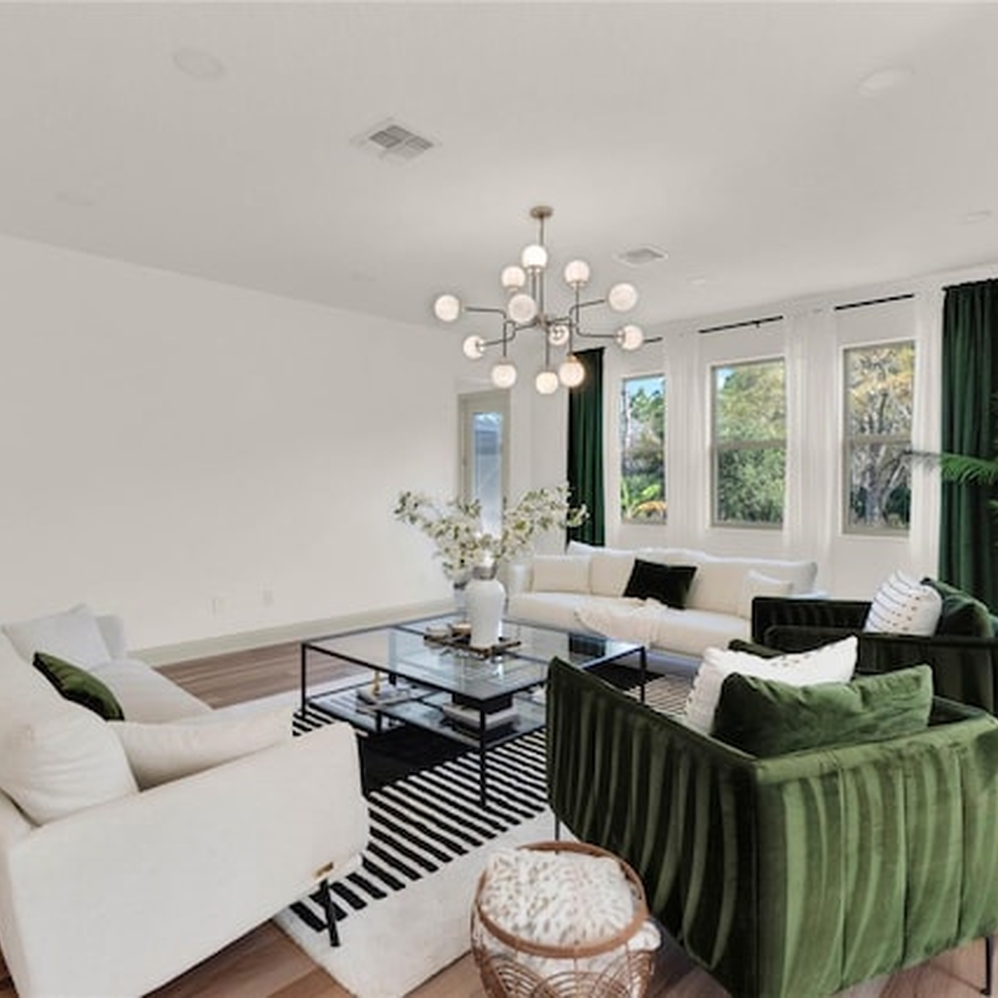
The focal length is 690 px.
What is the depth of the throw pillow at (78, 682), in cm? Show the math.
Edges: (32, 662), (124, 713)
Physical size ≈ 32.5 cm
Apparent size = √((124 − 32)² + (713 − 662)²) = 105 px
Distance = focal length × physical size / apparent size = 690 × 32.5 / 105 = 213.6 cm
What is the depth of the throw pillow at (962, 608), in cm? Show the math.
Edges: (922, 580), (992, 636)
Physical size ≈ 36.5 cm
Apparent size = √((992 − 922)² + (636 − 580)²) = 90 px
Distance = focal length × physical size / apparent size = 690 × 36.5 / 90 = 279.8 cm
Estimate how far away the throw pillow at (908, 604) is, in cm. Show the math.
Edges: (868, 610), (942, 610)
Physical size ≈ 31.1 cm
Apparent size = 942 − 868 = 74 px
Distance = focal length × physical size / apparent size = 690 × 31.1 / 74 = 290.0 cm
